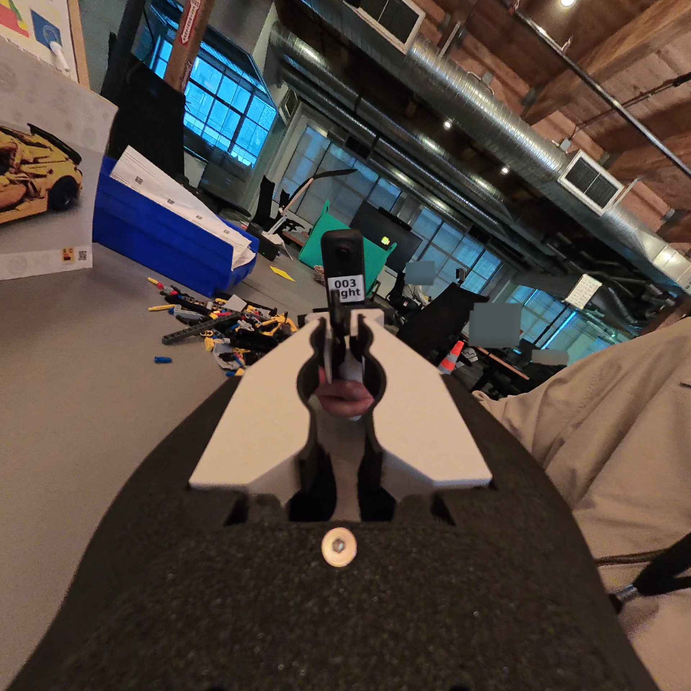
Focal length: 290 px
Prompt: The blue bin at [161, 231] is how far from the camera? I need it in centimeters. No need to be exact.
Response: 44cm.

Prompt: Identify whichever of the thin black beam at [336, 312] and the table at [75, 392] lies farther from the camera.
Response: The table.

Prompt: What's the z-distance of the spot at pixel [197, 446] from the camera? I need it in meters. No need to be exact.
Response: 0.07m.

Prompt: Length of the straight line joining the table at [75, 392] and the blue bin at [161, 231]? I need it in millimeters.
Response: 315mm.

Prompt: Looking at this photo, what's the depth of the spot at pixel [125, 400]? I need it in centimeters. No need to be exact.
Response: 24cm.

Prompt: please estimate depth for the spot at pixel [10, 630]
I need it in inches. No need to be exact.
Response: 5in.

